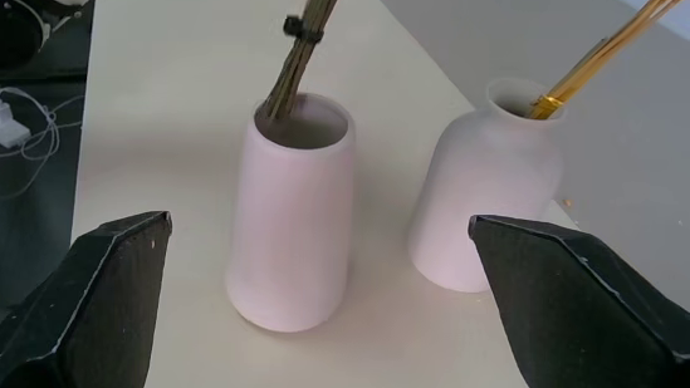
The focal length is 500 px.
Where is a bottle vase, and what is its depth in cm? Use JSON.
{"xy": [481, 191], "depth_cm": 27.3}
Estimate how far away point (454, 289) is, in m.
0.337
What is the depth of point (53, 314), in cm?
6.2
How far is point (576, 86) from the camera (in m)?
0.242
